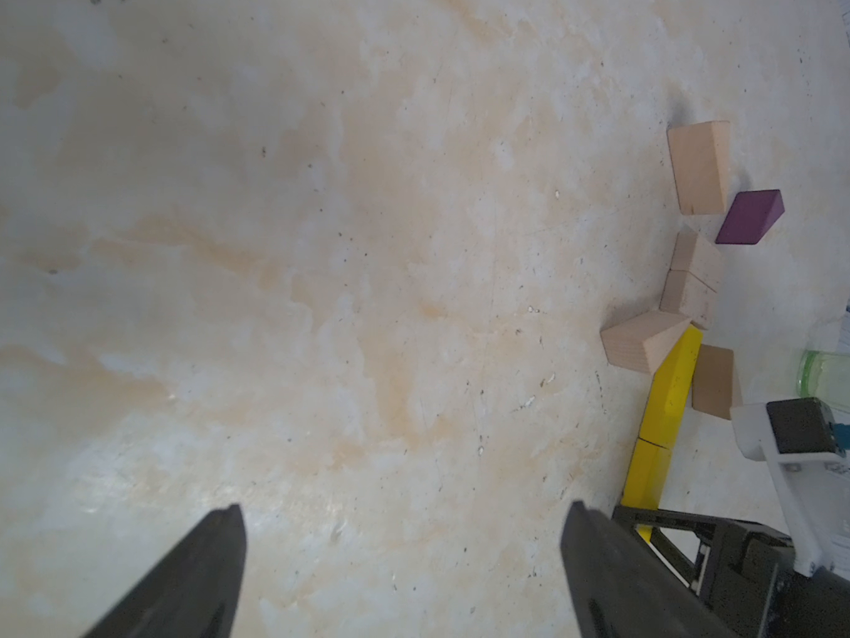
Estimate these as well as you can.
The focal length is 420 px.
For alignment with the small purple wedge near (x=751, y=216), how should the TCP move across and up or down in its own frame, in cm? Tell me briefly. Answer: Shift 30.6 centimetres to the right and 2.8 centimetres down.
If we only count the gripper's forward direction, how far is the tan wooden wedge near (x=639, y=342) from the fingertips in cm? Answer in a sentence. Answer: Along the gripper's pointing direction, the tan wooden wedge near (x=639, y=342) lies ahead of the fingertips by 15.5 centimetres.
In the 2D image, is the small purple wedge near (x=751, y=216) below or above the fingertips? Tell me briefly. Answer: In the 2D image, the small purple wedge near (x=751, y=216) is above the fingertips.
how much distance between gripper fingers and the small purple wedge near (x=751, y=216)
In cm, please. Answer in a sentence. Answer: The distance separating the small purple wedge near (x=751, y=216) from the fingertips is 41.3 centimetres.
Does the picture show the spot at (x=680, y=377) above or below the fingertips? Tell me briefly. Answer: In the picture, the spot at (x=680, y=377) is above the fingertips.
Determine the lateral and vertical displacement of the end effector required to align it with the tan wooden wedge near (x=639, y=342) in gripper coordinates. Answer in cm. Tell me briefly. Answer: Go 15.6 centimetres to the right and 6.3 centimetres down.
